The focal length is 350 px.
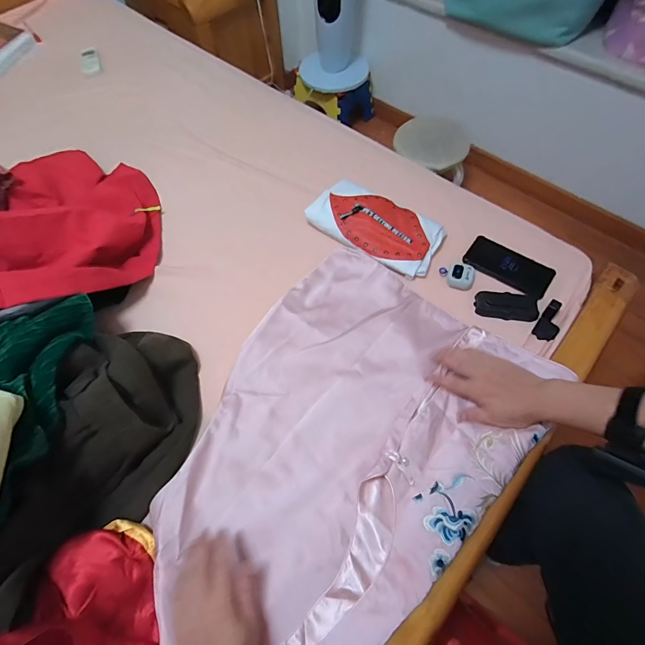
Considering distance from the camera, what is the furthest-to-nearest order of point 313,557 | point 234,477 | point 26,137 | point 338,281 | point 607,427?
point 26,137 > point 338,281 > point 234,477 > point 313,557 > point 607,427

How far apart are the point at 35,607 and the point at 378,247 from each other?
73.2cm

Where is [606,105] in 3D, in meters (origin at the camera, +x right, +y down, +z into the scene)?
(0.951, -0.727, 1.177)

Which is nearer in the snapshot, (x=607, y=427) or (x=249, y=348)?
(x=607, y=427)

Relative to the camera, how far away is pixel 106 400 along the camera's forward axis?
49.1cm

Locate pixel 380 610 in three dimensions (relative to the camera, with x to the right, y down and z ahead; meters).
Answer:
(0.072, 0.360, 0.440)

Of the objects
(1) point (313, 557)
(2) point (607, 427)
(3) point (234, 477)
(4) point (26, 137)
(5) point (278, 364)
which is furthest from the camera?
(4) point (26, 137)

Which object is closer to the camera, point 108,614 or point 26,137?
point 108,614

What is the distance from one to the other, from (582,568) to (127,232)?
923mm

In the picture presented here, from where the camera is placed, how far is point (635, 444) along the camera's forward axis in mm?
399

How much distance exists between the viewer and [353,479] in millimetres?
536

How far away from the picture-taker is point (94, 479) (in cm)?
50.7

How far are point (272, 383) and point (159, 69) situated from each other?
108.3 centimetres

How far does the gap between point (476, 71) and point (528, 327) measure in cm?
127.0

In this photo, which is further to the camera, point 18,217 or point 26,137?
point 26,137

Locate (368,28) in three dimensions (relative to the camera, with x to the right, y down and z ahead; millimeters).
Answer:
(190, -1212, 1452)

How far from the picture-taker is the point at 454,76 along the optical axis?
146.5 cm

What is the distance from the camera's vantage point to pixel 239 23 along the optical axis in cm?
143.1

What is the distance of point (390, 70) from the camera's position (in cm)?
157.8

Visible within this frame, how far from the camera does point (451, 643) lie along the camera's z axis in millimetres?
683

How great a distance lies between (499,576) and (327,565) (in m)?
0.603

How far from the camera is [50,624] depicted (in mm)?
403

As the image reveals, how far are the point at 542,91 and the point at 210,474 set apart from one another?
5.392 feet
